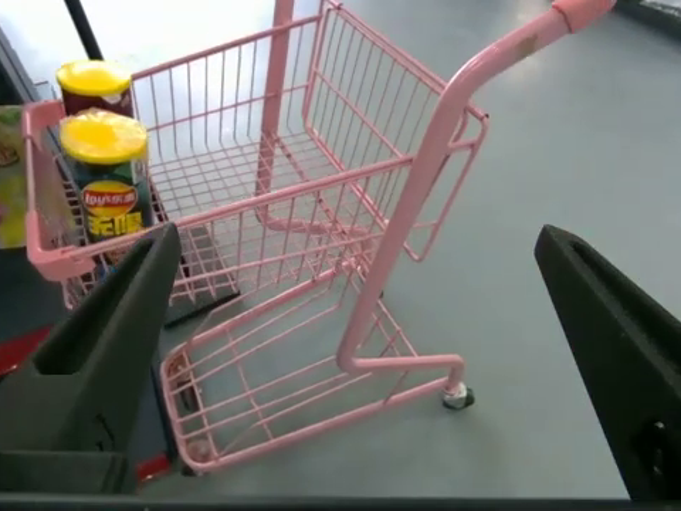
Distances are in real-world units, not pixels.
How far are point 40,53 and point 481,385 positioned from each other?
2.289 metres

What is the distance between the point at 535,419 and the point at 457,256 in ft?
1.635

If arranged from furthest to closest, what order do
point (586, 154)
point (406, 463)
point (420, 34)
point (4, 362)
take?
1. point (420, 34)
2. point (586, 154)
3. point (406, 463)
4. point (4, 362)

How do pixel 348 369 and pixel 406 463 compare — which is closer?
pixel 348 369

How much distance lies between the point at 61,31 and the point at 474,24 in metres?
2.032

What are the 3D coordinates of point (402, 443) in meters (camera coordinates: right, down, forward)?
(0.139, 0.425, 1.058)

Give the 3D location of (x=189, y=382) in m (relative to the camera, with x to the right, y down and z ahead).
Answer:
(-0.339, 0.287, 1.035)

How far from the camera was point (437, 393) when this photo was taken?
44.84 inches

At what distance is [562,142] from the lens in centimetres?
178.2

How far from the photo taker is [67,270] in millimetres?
420

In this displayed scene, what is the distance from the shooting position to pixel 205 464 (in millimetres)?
874

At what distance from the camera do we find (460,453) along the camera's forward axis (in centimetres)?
105.0

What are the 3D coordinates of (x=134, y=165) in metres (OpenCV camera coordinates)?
(-0.176, -0.076, 0.391)

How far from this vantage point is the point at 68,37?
7.017 ft

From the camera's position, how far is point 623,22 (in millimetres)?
2451

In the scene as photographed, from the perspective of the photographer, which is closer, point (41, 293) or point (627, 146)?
point (41, 293)

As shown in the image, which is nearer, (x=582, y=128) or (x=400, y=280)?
(x=400, y=280)

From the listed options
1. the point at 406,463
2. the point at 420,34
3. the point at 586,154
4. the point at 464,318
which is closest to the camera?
the point at 406,463

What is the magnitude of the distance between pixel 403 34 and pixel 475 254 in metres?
1.439

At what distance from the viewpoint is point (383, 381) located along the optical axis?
1.112m

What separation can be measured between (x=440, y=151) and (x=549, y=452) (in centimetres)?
88.7

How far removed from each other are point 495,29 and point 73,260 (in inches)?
98.38

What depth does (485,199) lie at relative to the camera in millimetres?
1569
